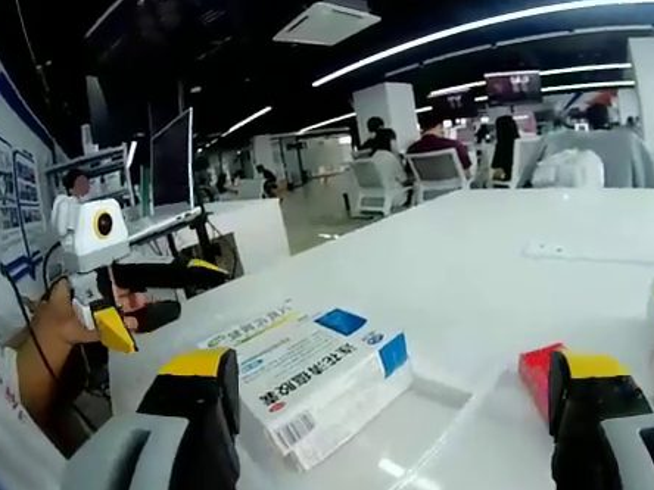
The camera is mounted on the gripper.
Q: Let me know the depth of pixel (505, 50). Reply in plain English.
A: The distance between the lens and pixel (505, 50) is 390.7 centimetres.
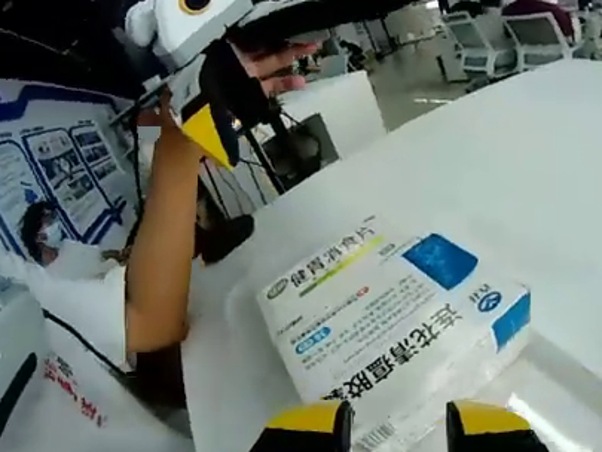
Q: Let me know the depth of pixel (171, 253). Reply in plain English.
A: The distance between the lens and pixel (171, 253) is 31.8 centimetres.
